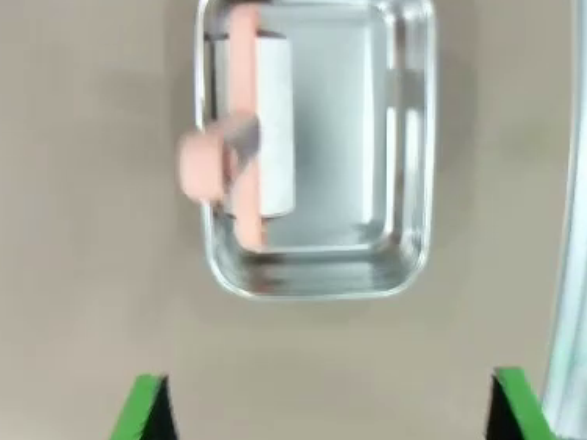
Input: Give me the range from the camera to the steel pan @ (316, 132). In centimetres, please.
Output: Somewhere near 36.0 cm.
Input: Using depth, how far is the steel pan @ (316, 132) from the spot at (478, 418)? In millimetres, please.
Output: Close to 261 mm.
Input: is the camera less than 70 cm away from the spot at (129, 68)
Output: Yes.
